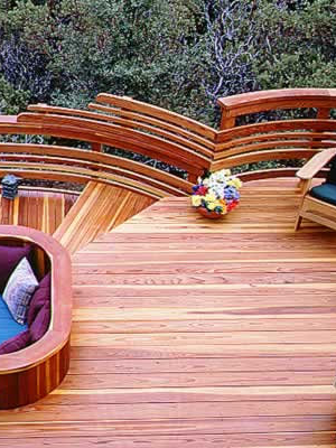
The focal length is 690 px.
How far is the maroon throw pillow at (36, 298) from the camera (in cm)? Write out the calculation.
Edge pixels: (49, 273), (27, 323)
True size ≈ 32.0 cm
Size in the image = √((49 − 27)² + (323 − 273)²) = 55 px
Depth = focal length × true size / size in the image = 690 × 32.0 / 55 = 401.5 cm
